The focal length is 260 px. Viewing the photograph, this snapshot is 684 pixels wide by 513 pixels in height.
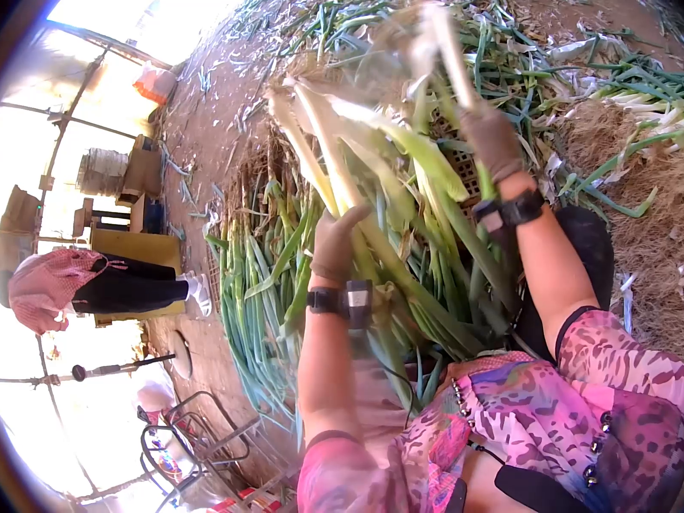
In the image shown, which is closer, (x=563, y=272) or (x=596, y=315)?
(x=596, y=315)

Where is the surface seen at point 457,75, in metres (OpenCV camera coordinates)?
(0.167, -0.279, 0.302)

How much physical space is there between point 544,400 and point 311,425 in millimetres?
291

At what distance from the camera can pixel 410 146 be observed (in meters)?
0.254

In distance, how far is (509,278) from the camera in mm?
372

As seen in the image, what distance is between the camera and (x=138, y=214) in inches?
73.19

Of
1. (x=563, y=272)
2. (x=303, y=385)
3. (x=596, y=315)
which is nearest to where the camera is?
(x=596, y=315)

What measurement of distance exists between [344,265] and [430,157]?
203 mm

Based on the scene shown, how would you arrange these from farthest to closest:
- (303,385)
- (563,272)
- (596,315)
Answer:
(303,385) → (563,272) → (596,315)

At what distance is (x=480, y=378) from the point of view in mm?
305

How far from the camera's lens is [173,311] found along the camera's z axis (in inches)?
72.12

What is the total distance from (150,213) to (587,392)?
102.75 inches

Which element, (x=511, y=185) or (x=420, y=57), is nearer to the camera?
(x=511, y=185)

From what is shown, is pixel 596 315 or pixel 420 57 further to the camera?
pixel 420 57

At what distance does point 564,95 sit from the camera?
60.1cm

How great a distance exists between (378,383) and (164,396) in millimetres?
2658

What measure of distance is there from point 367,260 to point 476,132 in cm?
24.6

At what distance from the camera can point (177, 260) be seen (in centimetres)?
167.5

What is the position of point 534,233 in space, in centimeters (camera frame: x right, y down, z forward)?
(23.5, -2.9, 26.1)

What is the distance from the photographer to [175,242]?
1.727 meters

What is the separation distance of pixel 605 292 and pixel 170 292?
1.942 metres

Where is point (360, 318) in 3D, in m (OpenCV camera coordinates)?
(0.026, 0.088, 0.368)

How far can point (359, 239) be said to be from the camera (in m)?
0.395
